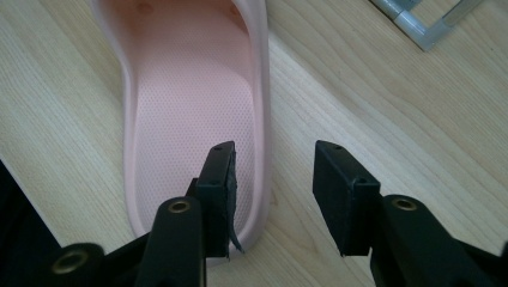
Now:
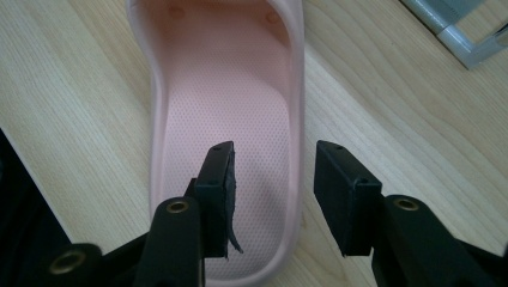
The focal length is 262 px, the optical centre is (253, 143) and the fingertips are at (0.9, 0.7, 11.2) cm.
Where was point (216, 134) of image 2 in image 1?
[186, 121]
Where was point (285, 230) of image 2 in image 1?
[253, 207]
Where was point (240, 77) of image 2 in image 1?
[206, 66]
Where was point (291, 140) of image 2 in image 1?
[256, 122]
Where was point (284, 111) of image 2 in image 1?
[249, 95]
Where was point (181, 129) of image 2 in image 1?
[152, 118]
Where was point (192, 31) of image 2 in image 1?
[159, 25]
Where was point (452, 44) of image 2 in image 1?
[407, 28]
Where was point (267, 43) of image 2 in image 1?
[231, 33]
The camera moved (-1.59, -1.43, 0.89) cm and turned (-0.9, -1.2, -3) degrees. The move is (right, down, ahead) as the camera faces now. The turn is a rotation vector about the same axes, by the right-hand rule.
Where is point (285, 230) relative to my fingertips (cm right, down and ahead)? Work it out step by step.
Same point in image 1: (253, 207)
Lens distortion: small
With the camera's turn undone = (253, 207) rotated by (0.9, 1.2, 3) degrees = (255, 203)
Shift in x = 255 − 285 = -30 px
Pixels from centre = 255 − 253 = 2 px
Depth = (focal length × move right − pixels from centre × move ahead) ÷ shift = (262 × (-1.59) − 2 × 0.89) ÷ (-30) = (-416.58 − 1.78) ÷ (-30) = -418.36 ÷ (-30) = 13.9 cm
Right of the camera = (x − centre x) × depth ÷ focal length = (285 − 253) × 13.9 ÷ 262 = 1.7 cm
Down from the camera = (y − centre y) × depth ÷ focal length = (230 − 143) × 13.9 ÷ 262 = 4.6 cm
From the fingertips = (right, down, depth) − fingertips = (1.7, 4.6, 13.9) − (0.9, 0.7, 11.2) = (0.8, 3.9, 2.7) cm
Between the fingers? no
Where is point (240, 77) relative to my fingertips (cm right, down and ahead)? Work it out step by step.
Same point in image 1: (206, 66)
Lens distortion: small
With the camera's turn undone = (206, 66) rotated by (0.9, 1.2, 3) degrees = (216, 60)
Shift in x = 216 − 240 = -24 px
Pixels from centre = 216 − 253 = -37 px
Depth = (focal length × move right − pixels from centre × move ahead) ÷ shift = (262 × (-1.59) − (-37) × 0.89) ÷ (-24) = (-416.58 − (-32.93)) ÷ (-24) = -383.65 ÷ (-24) = 16.0 cm
Right of the camera = (x − centre x) × depth ÷ focal length = (240 − 253) × 16.0 ÷ 262 = -0.8 cm
Down from the camera = (y − centre y) × depth ÷ focal length = (77 − 143) × 16.0 ÷ 262 = -4.0 cm
From the fingertips = (right, down, depth) − fingertips = (-0.8, -4.0, 16.0) − (0.9, 0.7, 11.2) = (-1.7, -4.7, 4.8) cm
Between the fingers? no
